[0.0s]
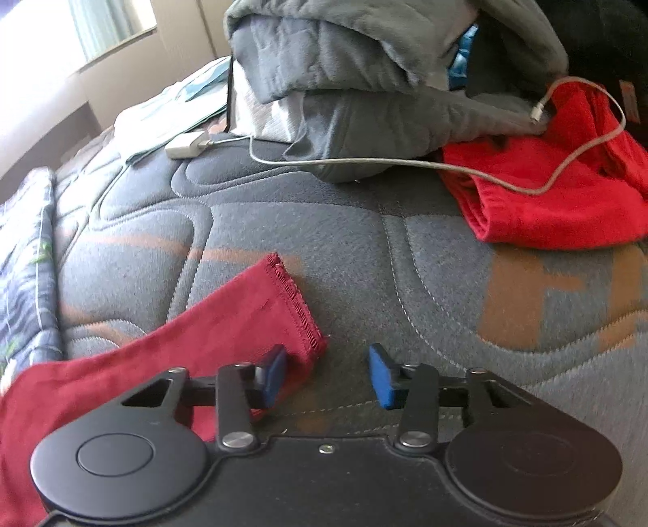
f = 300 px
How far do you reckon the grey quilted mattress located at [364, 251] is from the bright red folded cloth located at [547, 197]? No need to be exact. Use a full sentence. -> In the real scene, the grey quilted mattress located at [364, 251] and the bright red folded cloth located at [547, 197] are separated by 17 centimetres, point to point.
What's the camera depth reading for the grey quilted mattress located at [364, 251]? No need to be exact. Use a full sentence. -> The grey quilted mattress located at [364, 251] has a depth from the camera of 22 centimetres.
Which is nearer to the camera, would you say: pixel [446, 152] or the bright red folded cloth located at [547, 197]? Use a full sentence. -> Depth-wise, of pixel [446, 152] and the bright red folded cloth located at [547, 197], the nearer is the bright red folded cloth located at [547, 197].
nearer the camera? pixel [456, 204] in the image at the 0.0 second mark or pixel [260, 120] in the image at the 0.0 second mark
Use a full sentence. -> For pixel [456, 204] in the image at the 0.0 second mark versus pixel [260, 120] in the image at the 0.0 second mark, closer to the camera is pixel [456, 204] in the image at the 0.0 second mark.
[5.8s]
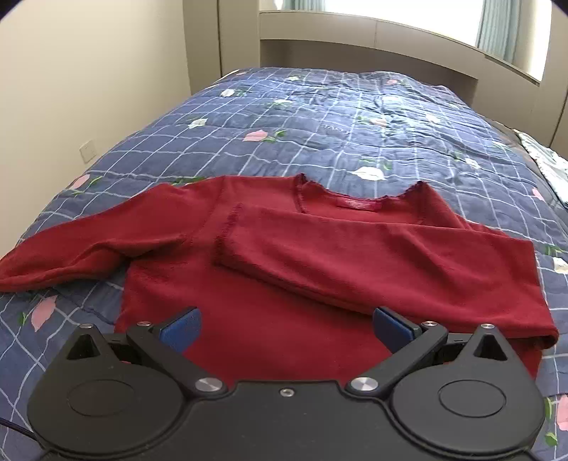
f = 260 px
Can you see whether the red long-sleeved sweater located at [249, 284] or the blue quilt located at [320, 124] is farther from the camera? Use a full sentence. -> Looking at the red long-sleeved sweater located at [249, 284] and the blue quilt located at [320, 124], the one further back is the blue quilt.
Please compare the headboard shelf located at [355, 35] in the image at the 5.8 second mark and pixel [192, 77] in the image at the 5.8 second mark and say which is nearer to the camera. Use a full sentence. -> Checking the headboard shelf located at [355, 35] in the image at the 5.8 second mark against pixel [192, 77] in the image at the 5.8 second mark, the one with less depth is the headboard shelf located at [355, 35] in the image at the 5.8 second mark.
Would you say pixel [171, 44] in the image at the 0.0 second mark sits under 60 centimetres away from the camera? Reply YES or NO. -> NO
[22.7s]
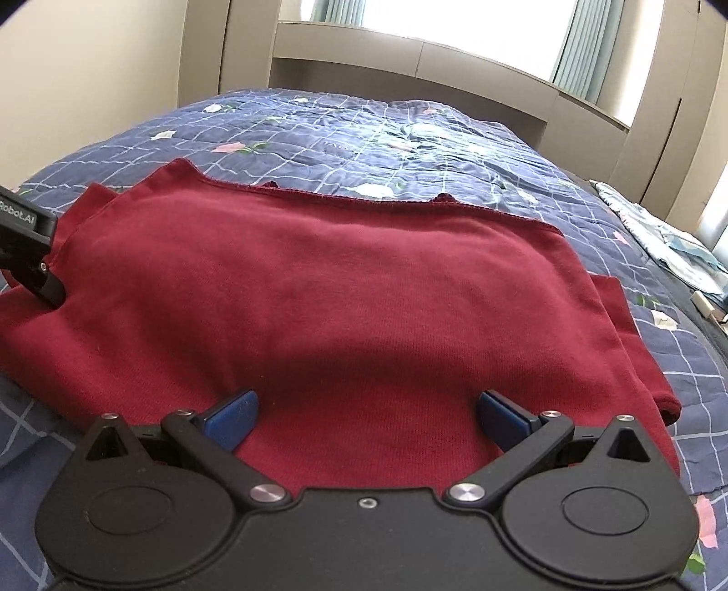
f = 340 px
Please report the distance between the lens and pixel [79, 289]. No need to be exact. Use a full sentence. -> The camera is separated from pixel [79, 289] by 15 centimetres.
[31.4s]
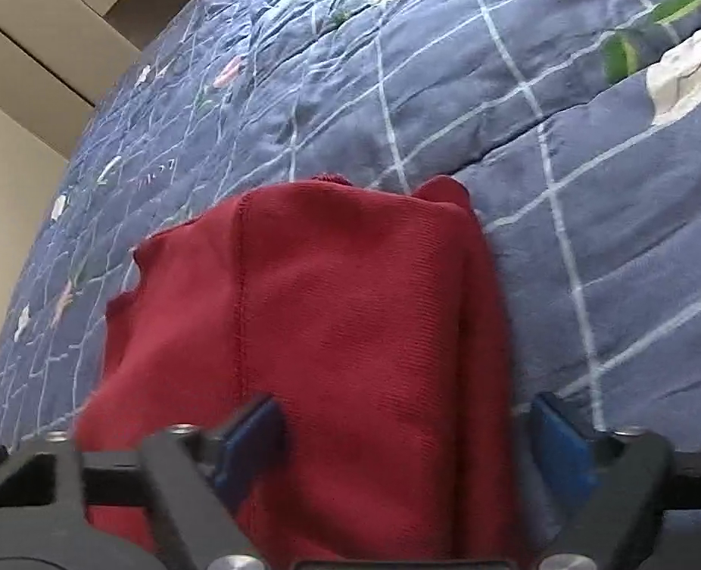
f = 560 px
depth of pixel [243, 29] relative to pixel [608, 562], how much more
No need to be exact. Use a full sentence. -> The difference in camera distance, pixel [243, 29] minus pixel [608, 562], is 59 centimetres.
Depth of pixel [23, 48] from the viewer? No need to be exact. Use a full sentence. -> In this image, the depth of pixel [23, 48] is roughly 154 centimetres.
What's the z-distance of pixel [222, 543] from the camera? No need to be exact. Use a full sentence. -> Relative to the camera, pixel [222, 543] sits at a depth of 6 centimetres.
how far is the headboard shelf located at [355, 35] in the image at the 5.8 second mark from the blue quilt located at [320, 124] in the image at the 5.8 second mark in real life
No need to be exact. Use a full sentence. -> The segment joining the blue quilt located at [320, 124] in the image at the 5.8 second mark and the headboard shelf located at [355, 35] in the image at the 5.8 second mark has a length of 119 centimetres.
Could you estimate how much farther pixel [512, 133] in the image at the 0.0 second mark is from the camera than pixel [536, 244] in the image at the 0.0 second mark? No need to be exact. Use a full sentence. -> Subtracting the depth of pixel [536, 244] in the image at the 0.0 second mark from that of pixel [512, 133] in the image at the 0.0 second mark gives 7 centimetres.
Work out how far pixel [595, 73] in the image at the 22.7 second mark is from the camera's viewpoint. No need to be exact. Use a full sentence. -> The scene depth at pixel [595, 73] in the image at the 22.7 second mark is 137 centimetres.
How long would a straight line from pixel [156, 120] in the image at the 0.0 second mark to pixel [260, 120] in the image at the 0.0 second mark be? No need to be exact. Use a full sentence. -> In the real scene, pixel [156, 120] in the image at the 0.0 second mark and pixel [260, 120] in the image at the 0.0 second mark are separated by 41 centimetres, point to point.
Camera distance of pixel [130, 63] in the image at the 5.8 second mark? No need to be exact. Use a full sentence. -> The scene depth at pixel [130, 63] in the image at the 5.8 second mark is 102 centimetres.
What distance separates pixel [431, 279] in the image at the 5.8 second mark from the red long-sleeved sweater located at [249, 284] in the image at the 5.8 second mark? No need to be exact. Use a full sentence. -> Pixel [431, 279] in the image at the 5.8 second mark and the red long-sleeved sweater located at [249, 284] in the image at the 5.8 second mark sit about 17 centimetres from each other.
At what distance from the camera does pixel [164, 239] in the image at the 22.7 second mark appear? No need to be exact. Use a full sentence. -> Relative to the camera, pixel [164, 239] in the image at the 22.7 second mark sits at a depth of 19 centimetres.
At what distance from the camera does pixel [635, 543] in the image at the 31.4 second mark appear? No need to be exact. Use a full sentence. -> From the lens, pixel [635, 543] in the image at the 31.4 second mark is about 6 centimetres away.
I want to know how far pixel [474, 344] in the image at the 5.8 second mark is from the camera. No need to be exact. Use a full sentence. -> The camera is separated from pixel [474, 344] in the image at the 5.8 second mark by 7 centimetres.
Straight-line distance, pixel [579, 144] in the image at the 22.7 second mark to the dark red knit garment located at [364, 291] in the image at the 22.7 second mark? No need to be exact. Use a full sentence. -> The distance of pixel [579, 144] in the image at the 22.7 second mark from the dark red knit garment located at [364, 291] in the image at the 22.7 second mark is about 180 centimetres.
